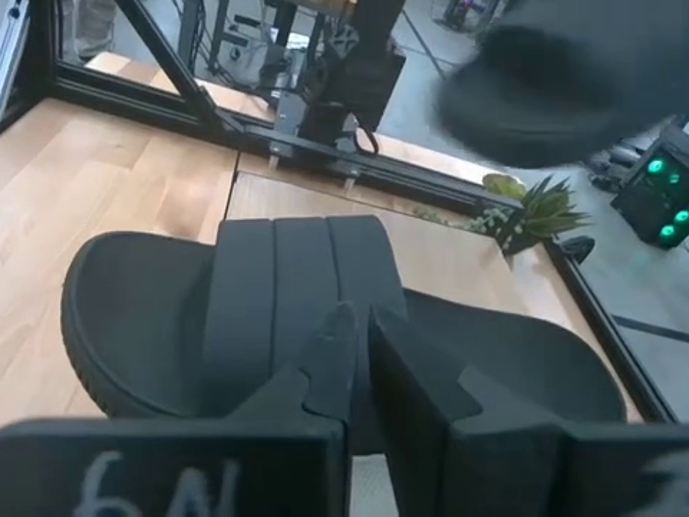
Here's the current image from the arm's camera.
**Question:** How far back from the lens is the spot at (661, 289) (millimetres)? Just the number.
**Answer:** 2809

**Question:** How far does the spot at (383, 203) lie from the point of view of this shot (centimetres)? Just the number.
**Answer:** 65.0

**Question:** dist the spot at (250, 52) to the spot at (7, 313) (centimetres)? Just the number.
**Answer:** 294.0

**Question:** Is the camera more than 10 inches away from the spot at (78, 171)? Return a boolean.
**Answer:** true

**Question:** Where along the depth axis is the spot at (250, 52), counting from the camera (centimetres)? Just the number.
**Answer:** 291.5

